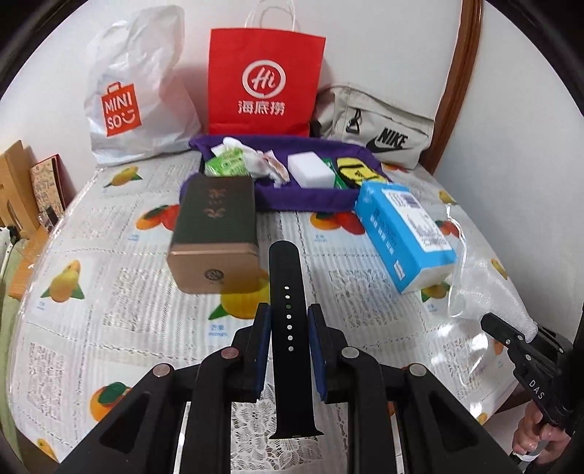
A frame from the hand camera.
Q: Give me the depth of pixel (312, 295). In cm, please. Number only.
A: 23.0
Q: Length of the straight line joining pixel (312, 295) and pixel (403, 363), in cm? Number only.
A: 12.2
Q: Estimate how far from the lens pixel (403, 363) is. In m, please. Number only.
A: 0.188
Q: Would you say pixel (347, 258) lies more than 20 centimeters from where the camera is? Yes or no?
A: yes
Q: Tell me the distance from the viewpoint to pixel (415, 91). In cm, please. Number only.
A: 48.6
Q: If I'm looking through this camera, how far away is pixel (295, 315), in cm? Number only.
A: 12.2
